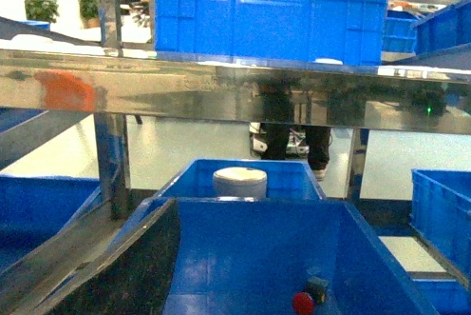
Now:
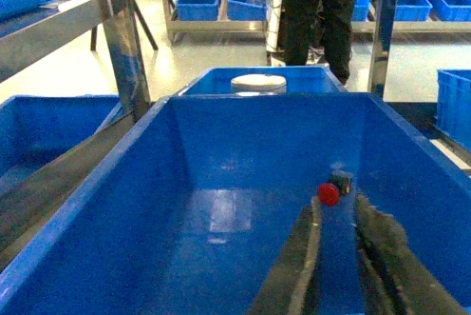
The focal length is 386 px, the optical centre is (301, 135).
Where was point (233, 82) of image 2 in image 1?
[215, 175]
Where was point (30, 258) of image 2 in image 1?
out of view
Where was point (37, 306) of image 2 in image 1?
out of view
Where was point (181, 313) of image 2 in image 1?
out of view
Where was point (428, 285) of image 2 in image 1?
on the gripper
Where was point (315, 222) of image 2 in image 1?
on the gripper
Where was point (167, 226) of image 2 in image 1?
out of view
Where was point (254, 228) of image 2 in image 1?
out of view
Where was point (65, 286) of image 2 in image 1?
out of view
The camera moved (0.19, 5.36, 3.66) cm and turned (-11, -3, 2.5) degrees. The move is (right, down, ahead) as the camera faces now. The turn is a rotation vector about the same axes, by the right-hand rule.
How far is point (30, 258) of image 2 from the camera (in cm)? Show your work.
Match in image 1: out of view, so can't triangulate
Estimated depth ~ 24.6 cm
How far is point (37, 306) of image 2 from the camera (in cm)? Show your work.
Match in image 1: out of view, so can't triangulate
Estimated depth ~ 24.2 cm
